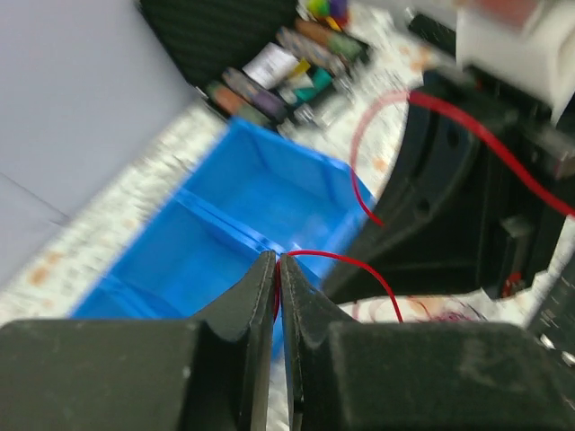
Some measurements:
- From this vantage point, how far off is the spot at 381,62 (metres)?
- Depth: 0.684 metres.
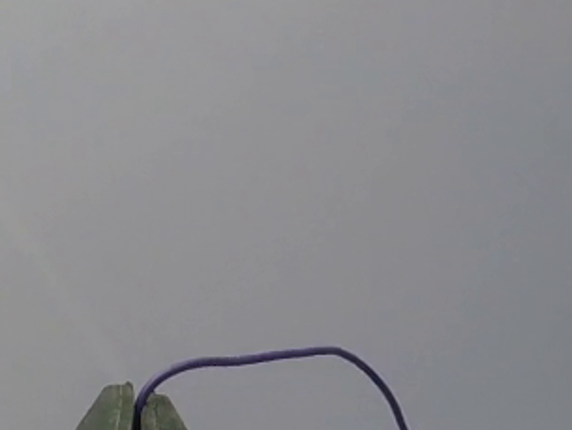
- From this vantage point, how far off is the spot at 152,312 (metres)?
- Depth: 0.570 metres.
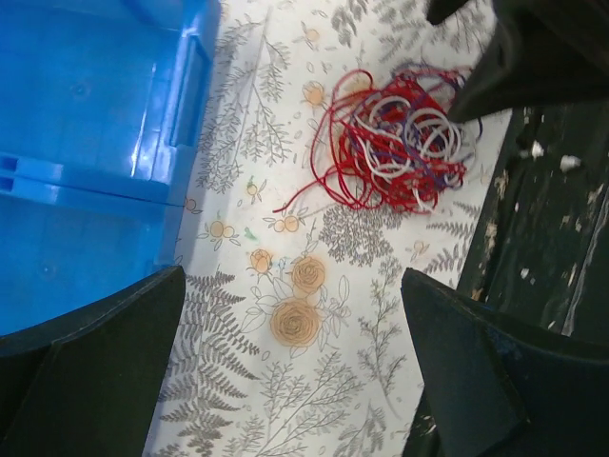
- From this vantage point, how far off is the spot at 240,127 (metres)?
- Depth: 0.301 metres.
